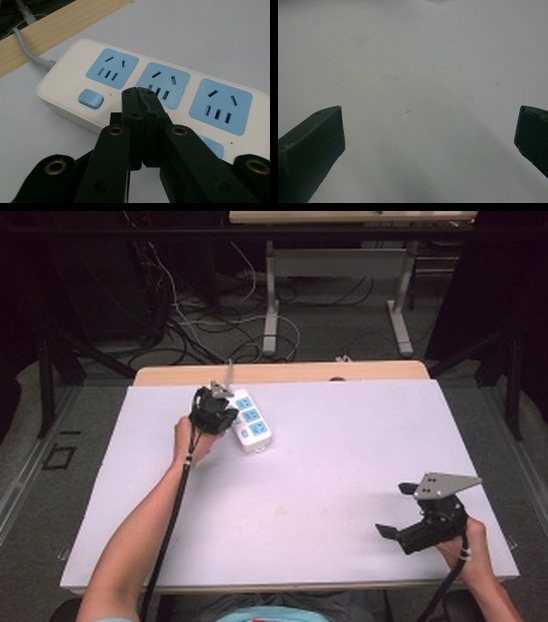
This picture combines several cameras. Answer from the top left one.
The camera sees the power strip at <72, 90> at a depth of 14.2 centimetres.
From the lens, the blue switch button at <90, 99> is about 13.3 centimetres away.
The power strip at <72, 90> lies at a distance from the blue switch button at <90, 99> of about 2.0 centimetres.
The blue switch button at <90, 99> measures 1.2 centimetres across.
